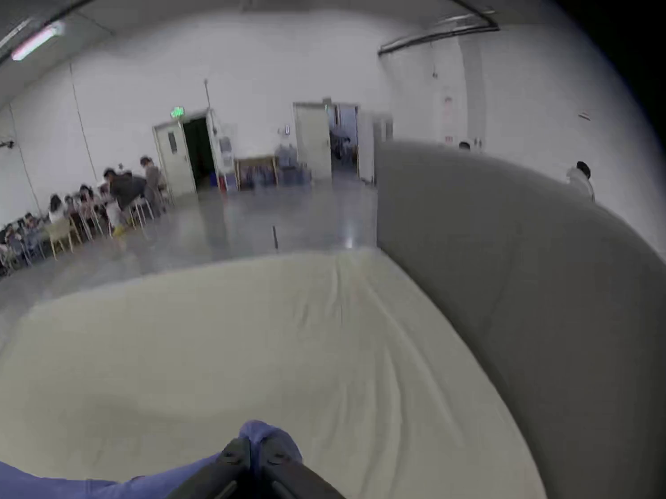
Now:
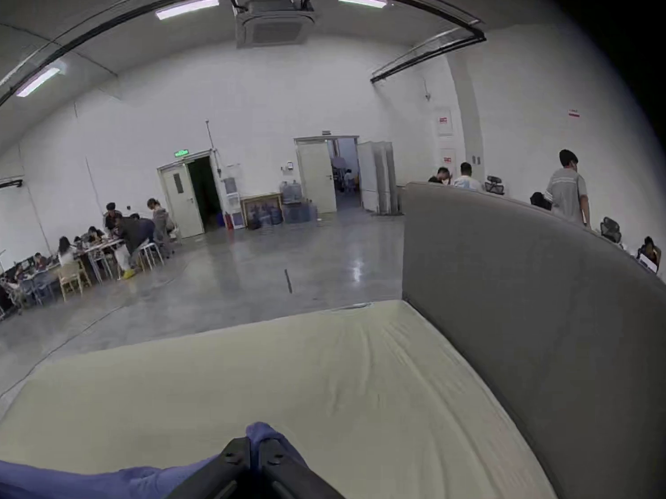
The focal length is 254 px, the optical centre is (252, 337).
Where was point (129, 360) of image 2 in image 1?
[119, 294]
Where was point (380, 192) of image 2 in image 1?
[375, 161]
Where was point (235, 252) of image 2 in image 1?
[226, 211]
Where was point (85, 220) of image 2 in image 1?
[77, 178]
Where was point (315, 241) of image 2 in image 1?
[307, 204]
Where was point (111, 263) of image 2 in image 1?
[102, 220]
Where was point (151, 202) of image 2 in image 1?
[143, 160]
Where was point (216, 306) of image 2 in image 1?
[204, 258]
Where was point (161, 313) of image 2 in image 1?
[150, 265]
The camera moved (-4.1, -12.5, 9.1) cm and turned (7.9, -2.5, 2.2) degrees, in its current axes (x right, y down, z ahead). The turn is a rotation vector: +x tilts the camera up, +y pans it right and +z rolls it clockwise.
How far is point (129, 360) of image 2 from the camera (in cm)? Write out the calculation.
Same point in image 1: (119, 294)
Lens distortion: too large to triangulate
Estimated depth: about 101.8 cm
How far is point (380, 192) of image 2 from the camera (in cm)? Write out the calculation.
Same point in image 1: (375, 161)
Lens distortion: too large to triangulate
Estimated depth: about 503.8 cm
